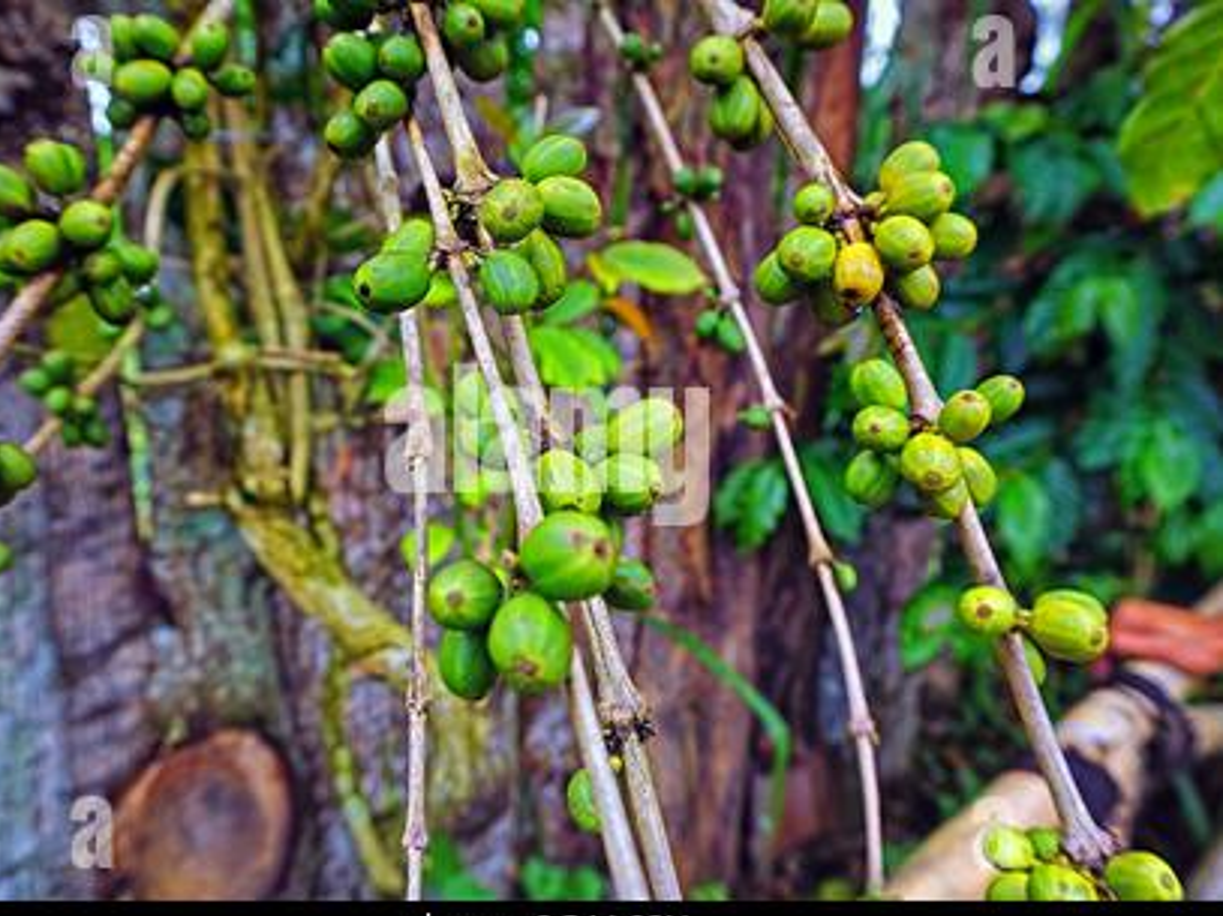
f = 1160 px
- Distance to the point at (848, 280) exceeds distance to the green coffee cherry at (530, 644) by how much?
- approx. 5cm
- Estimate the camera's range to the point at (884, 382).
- approx. 22cm
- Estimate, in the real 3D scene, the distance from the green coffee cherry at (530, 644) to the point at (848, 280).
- approx. 9cm
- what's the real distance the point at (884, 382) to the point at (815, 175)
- approx. 4cm
